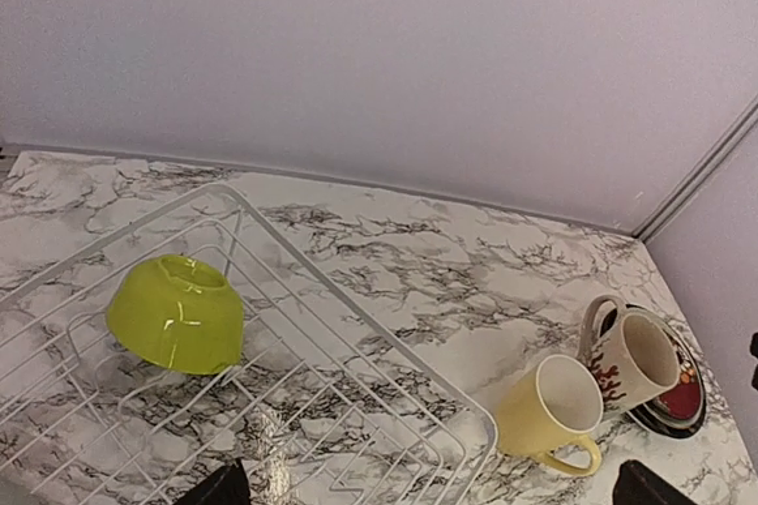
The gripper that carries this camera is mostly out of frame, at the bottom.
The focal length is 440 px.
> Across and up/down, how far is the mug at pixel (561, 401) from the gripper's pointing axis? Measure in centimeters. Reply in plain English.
The alignment correction needed for the mug at pixel (561, 401) in the gripper frame is 13.6 centimeters to the right and 21.4 centimeters down.
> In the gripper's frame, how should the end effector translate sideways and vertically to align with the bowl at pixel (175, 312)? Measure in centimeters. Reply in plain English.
To center the bowl at pixel (175, 312) on the tool axis, the gripper moves 16.9 centimeters to the left and 5.0 centimeters down.
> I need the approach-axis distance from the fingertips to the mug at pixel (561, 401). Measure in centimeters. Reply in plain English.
The approach-axis offset between the TCP and the mug at pixel (561, 401) is 26.3 centimeters.
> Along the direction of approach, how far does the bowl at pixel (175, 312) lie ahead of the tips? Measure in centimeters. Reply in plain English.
The remaining forward travel before the fingers are even with the bowl at pixel (175, 312) is 16.1 centimeters.
